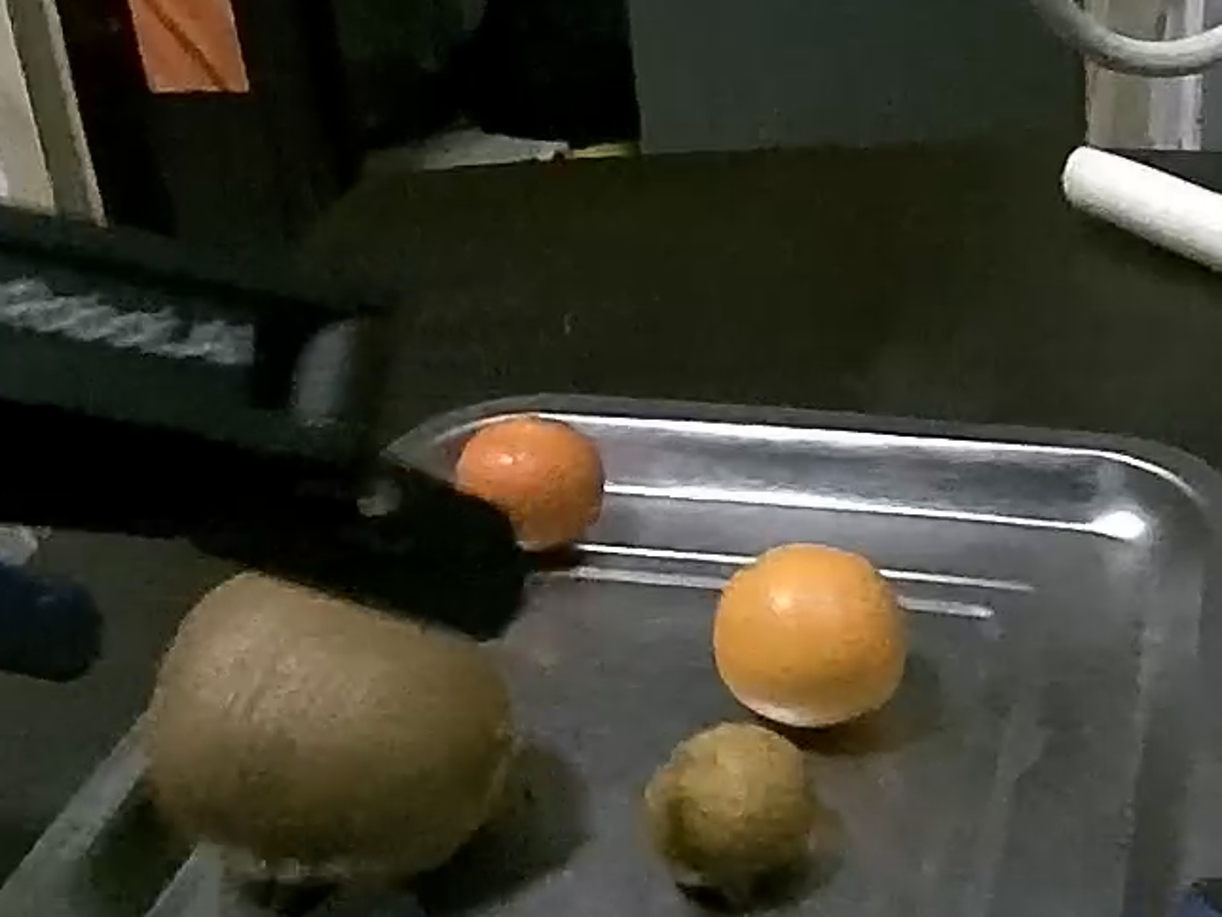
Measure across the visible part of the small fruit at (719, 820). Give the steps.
Actual size ≈ 2.7 cm
Edge pixels: (654, 843), (814, 789)
Size in the image = sqrt((814 - 654)^2 + (843 - 789)^2) = 169 px
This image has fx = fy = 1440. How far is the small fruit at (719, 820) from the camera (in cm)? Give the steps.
Depth = focal length * actual size / size in the image = 1440 * 2.7 / 169 = 23.0 cm
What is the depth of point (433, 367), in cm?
41.1
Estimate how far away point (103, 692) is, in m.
0.295
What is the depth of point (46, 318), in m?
0.109
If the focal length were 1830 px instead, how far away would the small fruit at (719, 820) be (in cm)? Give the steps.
Depth = focal length * actual size / size in the image = 1830 * 2.7 / 169 = 29.2 cm
